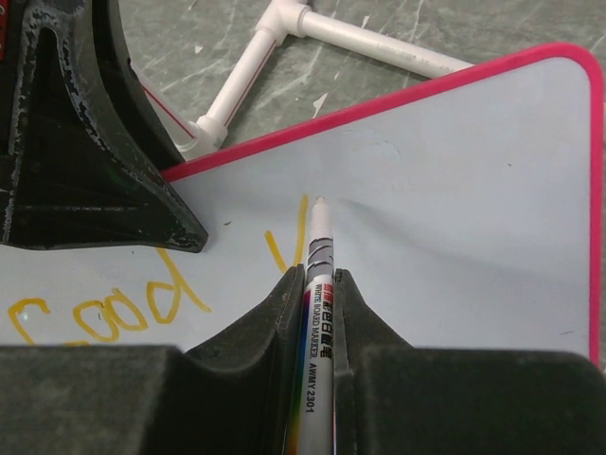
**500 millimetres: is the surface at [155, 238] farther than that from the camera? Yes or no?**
no

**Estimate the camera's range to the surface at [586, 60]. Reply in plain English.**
Measured from the camera, the surface at [586, 60] is 16.7 centimetres away.

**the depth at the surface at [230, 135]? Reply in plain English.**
The estimated depth of the surface at [230, 135] from the camera is 46.2 centimetres.

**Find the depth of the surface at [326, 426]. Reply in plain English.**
The camera is separated from the surface at [326, 426] by 8.7 centimetres.

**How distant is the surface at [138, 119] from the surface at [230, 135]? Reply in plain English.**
The 3D distance between the surface at [230, 135] and the surface at [138, 119] comes to 29.3 centimetres.

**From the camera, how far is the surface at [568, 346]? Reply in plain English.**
The depth of the surface at [568, 346] is 24.1 centimetres.

